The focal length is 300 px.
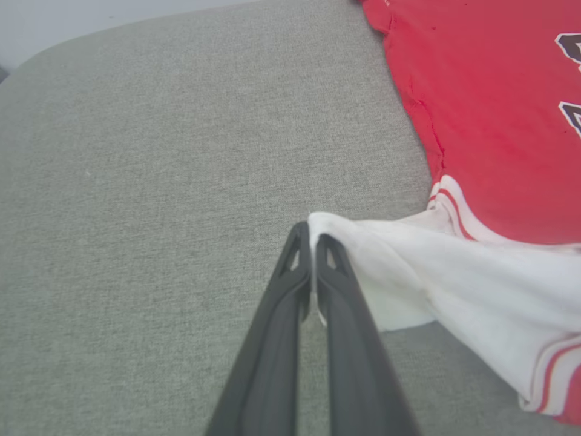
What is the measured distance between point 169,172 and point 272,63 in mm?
130

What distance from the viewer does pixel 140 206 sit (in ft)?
0.651

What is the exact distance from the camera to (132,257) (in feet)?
0.600

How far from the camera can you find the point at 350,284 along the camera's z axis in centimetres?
7.5

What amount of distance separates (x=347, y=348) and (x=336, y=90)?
20.2cm

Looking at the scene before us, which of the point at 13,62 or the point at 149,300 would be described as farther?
the point at 13,62

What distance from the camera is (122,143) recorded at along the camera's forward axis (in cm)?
23.2

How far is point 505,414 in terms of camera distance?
119 millimetres

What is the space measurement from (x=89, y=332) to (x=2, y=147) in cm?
21.1

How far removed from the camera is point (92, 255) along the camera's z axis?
0.619 ft

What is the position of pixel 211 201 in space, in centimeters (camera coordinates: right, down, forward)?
(-4.8, -1.0, 19.0)

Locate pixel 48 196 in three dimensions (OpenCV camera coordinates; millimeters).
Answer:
(-168, -15, 221)

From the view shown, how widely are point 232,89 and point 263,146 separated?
7.3cm

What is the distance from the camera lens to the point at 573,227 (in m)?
0.138

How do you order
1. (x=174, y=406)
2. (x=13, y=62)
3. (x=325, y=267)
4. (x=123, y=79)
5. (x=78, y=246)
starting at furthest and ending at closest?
1. (x=13, y=62)
2. (x=123, y=79)
3. (x=78, y=246)
4. (x=174, y=406)
5. (x=325, y=267)

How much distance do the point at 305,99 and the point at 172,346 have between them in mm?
182

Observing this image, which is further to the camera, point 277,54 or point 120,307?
point 277,54

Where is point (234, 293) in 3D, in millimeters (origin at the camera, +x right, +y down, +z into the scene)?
(-29, 40, 162)

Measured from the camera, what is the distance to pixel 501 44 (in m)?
0.216

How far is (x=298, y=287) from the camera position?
0.077 metres

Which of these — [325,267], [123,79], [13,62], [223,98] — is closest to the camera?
[325,267]

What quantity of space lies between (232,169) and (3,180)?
0.619ft

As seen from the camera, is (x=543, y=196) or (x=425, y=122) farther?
(x=425, y=122)
